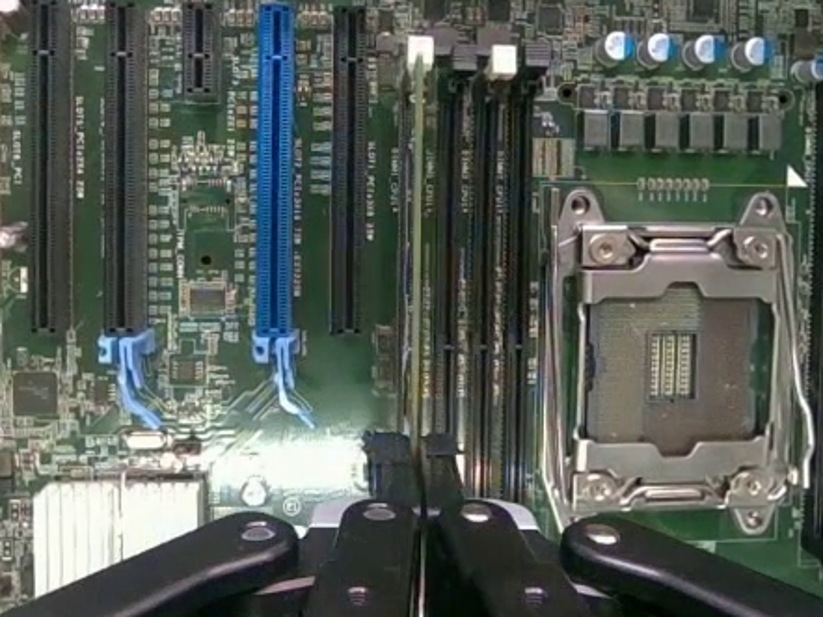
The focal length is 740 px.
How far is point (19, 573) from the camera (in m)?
0.20
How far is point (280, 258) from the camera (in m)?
0.20
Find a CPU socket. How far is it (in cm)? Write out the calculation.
Location: (674, 392)
Edge pixels: (678, 507), (681, 223)
Apparent size = sqrt((681 - 678)^2 + (507 - 223)^2) = 284 px
Physical size: about 8.3 cm
Distance from the camera = focal length * physical size / apparent size = 740 * 8.3 / 284 = 21.6 cm
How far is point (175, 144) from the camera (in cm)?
20.5
